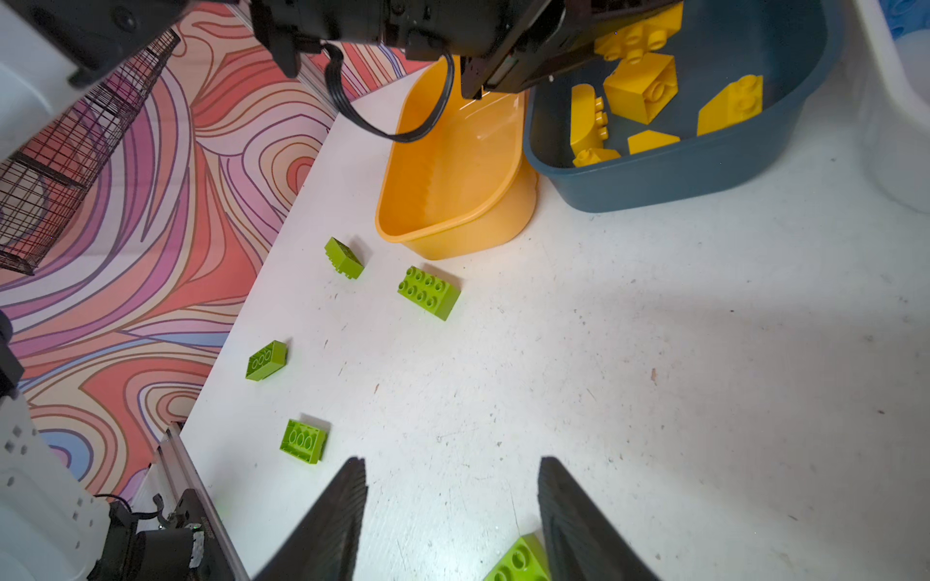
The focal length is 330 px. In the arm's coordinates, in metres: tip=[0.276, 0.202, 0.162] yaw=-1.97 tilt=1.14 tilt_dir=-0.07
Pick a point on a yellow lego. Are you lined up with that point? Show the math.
Yellow lego: pixel (734, 105)
Where the gripper would land, going straight down: (583, 492)
Error right in the picture ≈ 0.146 m
Error up in the picture ≈ 0.191 m
Picture right, in the arm's axes = (cos(yaw), sin(yaw)) = (cos(-1.97), sin(-1.97)) = (-0.389, -0.921)
Picture up, in the arm's axes = (-sin(yaw), cos(yaw)) = (0.921, -0.389)
Move = error right × picture right + error up × picture up = 0.146 × (-0.389, -0.921) + 0.191 × (0.921, -0.389) = (0.119, -0.209) m
Target = tip + move = (0.276, 0.202) + (0.119, -0.209) = (0.395, -0.007) m
Length of the move = √(0.119² + (-0.209)²) = 0.241 m
Lined up (within 0.02 m)? 0.241 ≥ 0.02, so no
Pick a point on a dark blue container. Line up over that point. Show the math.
Dark blue container: pixel (776, 39)
Where the gripper would land, going straight down: (583, 492)
Error right in the picture ≈ 0.191 m
Error up in the picture ≈ 0.247 m
Picture right, in the arm's axes = (cos(yaw), sin(yaw)) = (cos(-1.97), sin(-1.97)) = (-0.389, -0.921)
Picture up, in the arm's axes = (-sin(yaw), cos(yaw)) = (0.921, -0.389)
Move = error right × picture right + error up × picture up = 0.191 × (-0.389, -0.921) + 0.247 × (0.921, -0.389) = (0.153, -0.272) m
Target = tip + move = (0.276, 0.202) + (0.153, -0.272) = (0.429, -0.070) m
Length of the move = √(0.153² + (-0.272)²) = 0.312 m
Lined up before moving (within 0.02 m)? 0.312 ≥ 0.02, so no
